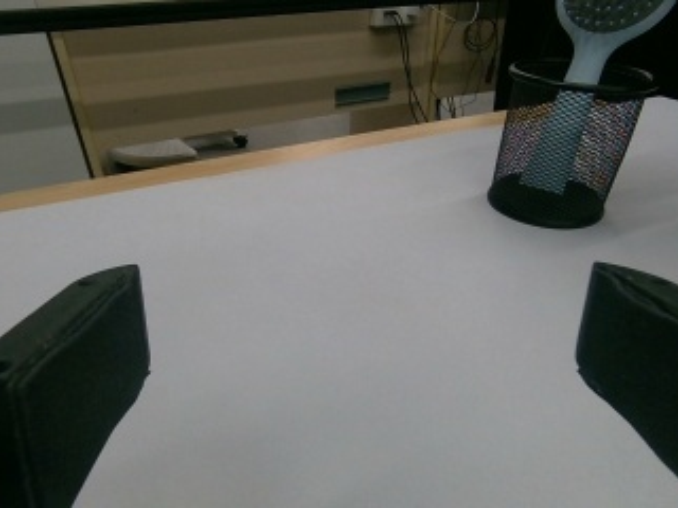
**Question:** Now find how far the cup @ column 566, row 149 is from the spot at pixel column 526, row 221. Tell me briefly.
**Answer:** About 2.2 inches, straight-line.

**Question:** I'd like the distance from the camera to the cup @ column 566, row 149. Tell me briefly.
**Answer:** That's 12.1 inches.

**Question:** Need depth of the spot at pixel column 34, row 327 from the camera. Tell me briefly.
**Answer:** 2.6 inches from the camera.

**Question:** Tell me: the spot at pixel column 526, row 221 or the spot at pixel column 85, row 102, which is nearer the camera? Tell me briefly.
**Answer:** Closer: the spot at pixel column 526, row 221

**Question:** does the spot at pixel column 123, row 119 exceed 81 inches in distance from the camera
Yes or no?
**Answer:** no

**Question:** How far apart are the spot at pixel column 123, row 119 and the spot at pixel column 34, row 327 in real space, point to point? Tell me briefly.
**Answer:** I'd say 55.3 inches.

